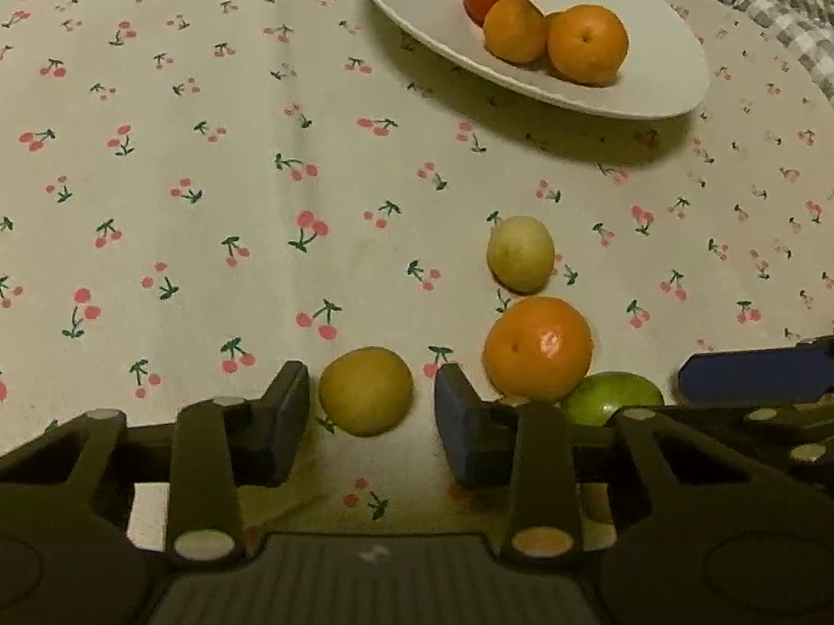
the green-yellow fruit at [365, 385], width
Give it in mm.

Just about 28 millimeters.

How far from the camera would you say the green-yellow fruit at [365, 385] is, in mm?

I'd estimate 157 millimeters.

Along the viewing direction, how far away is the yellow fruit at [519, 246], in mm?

Depth: 201 millimeters.

